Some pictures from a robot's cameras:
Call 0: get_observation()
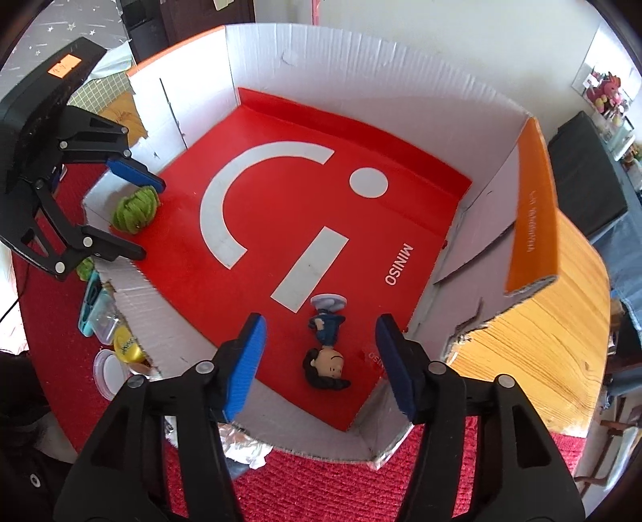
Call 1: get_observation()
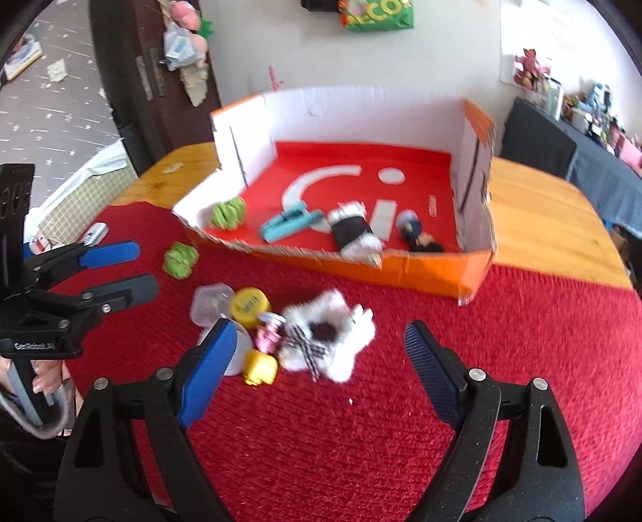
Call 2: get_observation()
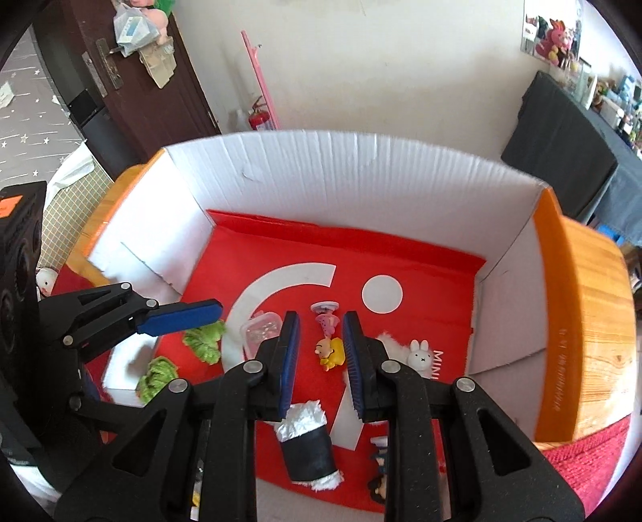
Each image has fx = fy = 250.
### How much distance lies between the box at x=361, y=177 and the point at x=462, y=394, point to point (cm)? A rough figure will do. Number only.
13

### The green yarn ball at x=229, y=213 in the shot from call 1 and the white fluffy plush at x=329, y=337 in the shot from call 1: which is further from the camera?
green yarn ball

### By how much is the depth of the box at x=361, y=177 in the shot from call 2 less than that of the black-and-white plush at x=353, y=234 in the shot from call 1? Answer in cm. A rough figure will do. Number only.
5

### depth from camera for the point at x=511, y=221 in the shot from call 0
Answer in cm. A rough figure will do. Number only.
9

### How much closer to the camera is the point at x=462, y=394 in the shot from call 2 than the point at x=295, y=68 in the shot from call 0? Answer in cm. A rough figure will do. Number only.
12

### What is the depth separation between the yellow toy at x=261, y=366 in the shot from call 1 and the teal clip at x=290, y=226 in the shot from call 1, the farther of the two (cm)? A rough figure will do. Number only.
9

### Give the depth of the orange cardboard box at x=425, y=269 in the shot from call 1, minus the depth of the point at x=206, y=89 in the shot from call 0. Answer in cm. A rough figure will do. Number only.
-5

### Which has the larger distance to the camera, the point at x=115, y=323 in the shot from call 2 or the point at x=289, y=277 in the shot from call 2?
point at x=289, y=277 in the shot from call 2

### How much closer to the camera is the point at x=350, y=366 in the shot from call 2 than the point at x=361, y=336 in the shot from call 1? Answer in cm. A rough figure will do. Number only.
6

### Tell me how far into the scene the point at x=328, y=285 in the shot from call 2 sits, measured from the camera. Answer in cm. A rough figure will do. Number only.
20

